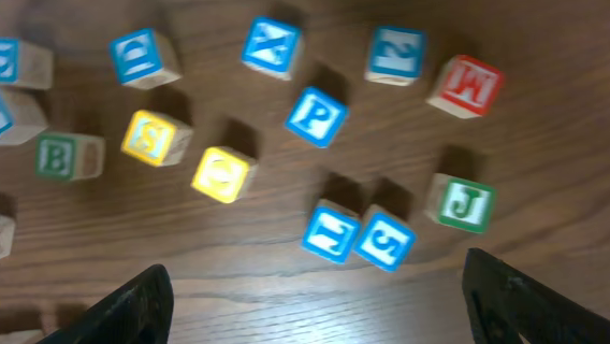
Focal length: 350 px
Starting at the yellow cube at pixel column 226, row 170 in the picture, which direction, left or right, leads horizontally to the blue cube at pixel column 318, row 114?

Right

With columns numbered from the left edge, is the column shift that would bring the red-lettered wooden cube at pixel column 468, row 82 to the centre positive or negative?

Negative

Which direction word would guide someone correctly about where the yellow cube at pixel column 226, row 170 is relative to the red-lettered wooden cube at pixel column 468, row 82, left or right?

Left

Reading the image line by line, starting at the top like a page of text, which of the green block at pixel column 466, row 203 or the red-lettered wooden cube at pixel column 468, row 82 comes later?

The green block

